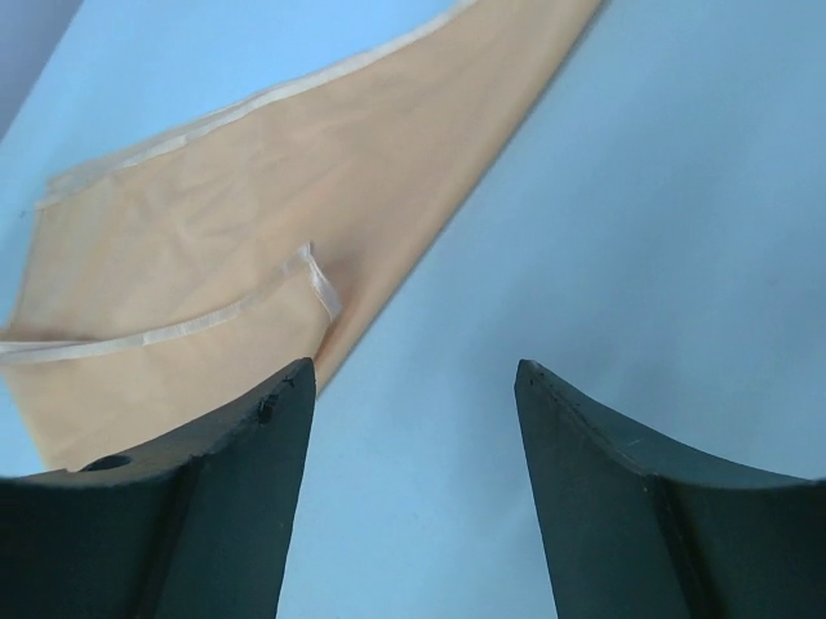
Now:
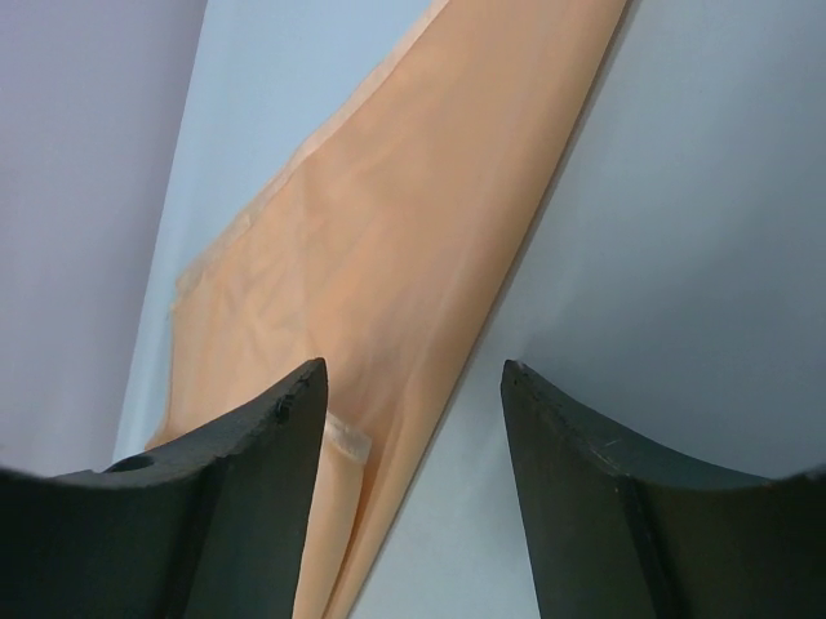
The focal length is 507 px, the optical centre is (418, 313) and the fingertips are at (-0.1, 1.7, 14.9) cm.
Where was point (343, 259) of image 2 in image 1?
[306, 189]
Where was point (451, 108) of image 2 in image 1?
[425, 104]
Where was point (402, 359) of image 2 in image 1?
[363, 262]
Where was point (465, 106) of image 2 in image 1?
[437, 105]
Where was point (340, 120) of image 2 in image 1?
[314, 82]
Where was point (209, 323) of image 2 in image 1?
[106, 225]
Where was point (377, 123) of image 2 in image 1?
[354, 95]
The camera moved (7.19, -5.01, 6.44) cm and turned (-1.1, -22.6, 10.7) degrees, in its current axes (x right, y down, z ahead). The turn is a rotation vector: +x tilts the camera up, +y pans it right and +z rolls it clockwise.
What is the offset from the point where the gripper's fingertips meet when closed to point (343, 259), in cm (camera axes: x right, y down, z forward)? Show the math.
Same point in image 1: (306, 189)
Lens distortion: small
Corrected for the turn = (306, 189) rotated by (1.1, 22.6, -10.7) degrees = (486, 185)
Shift in x = 486 − 343 = 143 px
Pixels from centre = 486 − 418 = 68 px
Depth = (focal length × move right − pixels from centre × move ahead) / shift = (507 × 7.19 − 68 × 6.44) / 143 = (3645.33 − 437.92) / 143 = 3207.41 / 143 = 22.4 cm
Right of the camera = (x − centre x) × depth / focal length = (343 − 418) × 22.4 / 507 = -3.3 cm
Down from the camera = (y − centre y) × depth / focal length = (259 − 313) × 22.4 / 507 = -2.4 cm
From the fingertips = (right, down, depth) − fingertips = (-3.3, -2.4, 22.4) − (-0.1, 1.7, 14.9) = (-3.2, -4.1, 7.5) cm
If I closed now, would that point be between the fingertips? no
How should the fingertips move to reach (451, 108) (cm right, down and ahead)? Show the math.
Same point in image 1: (425, 104)
Lens distortion: small
Corrected for the turn = (425, 104) rotated by (1.1, 22.6, -10.7) degrees = (592, 60)
Shift in x = 592 − 451 = 141 px
Pixels from centre = 592 − 418 = 174 px
Depth = (focal length × move right − pixels from centre × move ahead) / shift = (507 × 7.19 − 174 × 6.44) / 141 = (3645.33 − 1120.56) / 141 = 2524.77 / 141 = 17.9 cm
Right of the camera = (x − centre x) × depth / focal length = (451 − 418) × 17.9 / 507 = 1.2 cm
Down from the camera = (y − centre y) × depth / focal length = (108 − 313) × 17.9 / 507 = -7.2 cm
From the fingertips = (right, down, depth) − fingertips = (1.2, -7.2, 17.9) − (-0.1, 1.7, 14.9) = (1.3, -8.9, 3.0) cm
If I closed now, would that point be between the fingertips? no
